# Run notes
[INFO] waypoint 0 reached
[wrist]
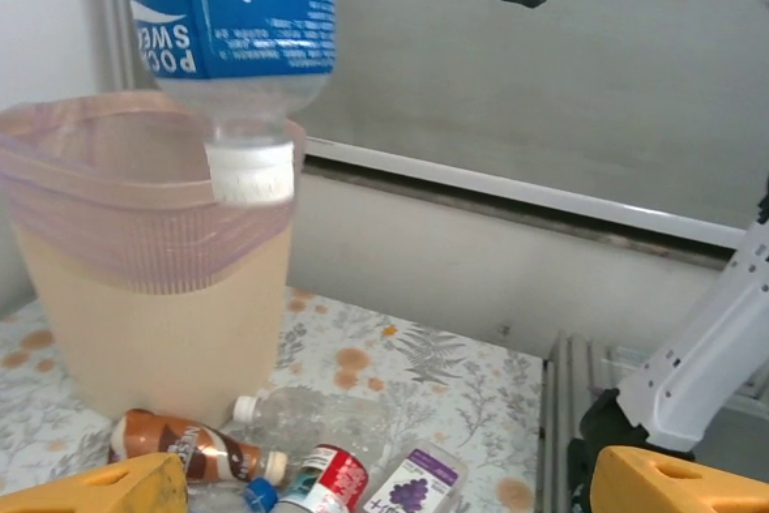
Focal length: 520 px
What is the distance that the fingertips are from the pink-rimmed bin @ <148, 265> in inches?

14.7 inches

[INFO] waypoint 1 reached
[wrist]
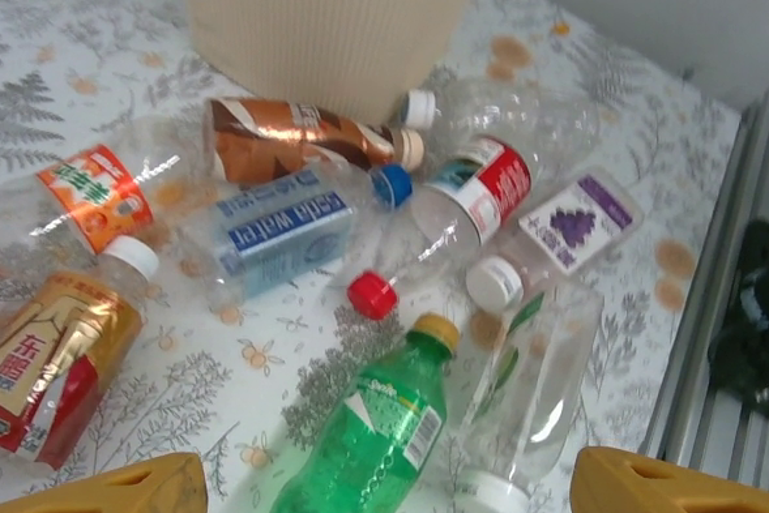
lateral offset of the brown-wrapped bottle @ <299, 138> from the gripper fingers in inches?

Left by 2.3 inches

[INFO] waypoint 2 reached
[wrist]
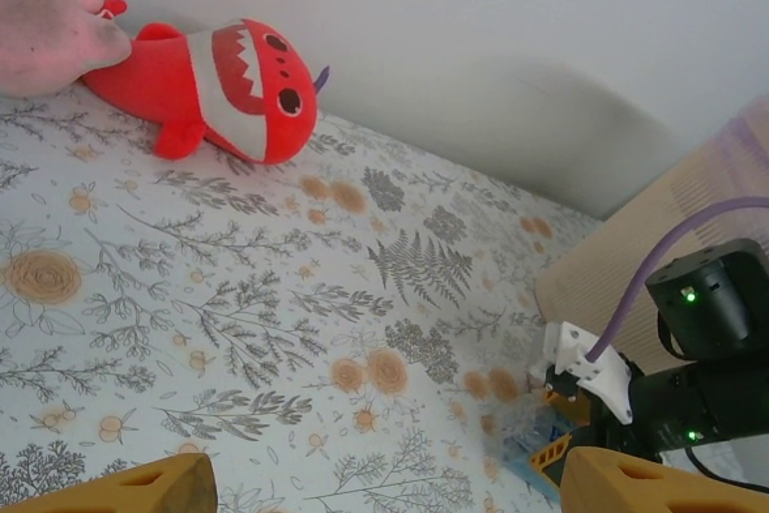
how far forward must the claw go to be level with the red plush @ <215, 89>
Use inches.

14.1 inches

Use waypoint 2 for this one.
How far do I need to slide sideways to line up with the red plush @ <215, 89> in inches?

Left by 5.3 inches

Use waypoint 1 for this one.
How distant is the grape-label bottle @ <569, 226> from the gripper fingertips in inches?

13.2 inches

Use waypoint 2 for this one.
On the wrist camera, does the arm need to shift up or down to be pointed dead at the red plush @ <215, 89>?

Up

